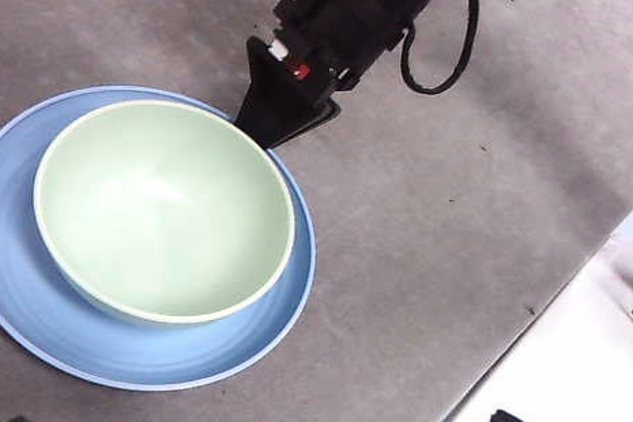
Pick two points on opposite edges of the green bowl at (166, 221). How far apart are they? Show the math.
Actual span ≈ 14.7 cm
Opposite edges: (36, 212), (293, 212)
Span in pixels = 293 - 36 = 257 px
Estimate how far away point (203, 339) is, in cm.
37.0
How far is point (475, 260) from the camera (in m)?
0.48
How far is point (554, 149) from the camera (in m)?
0.58
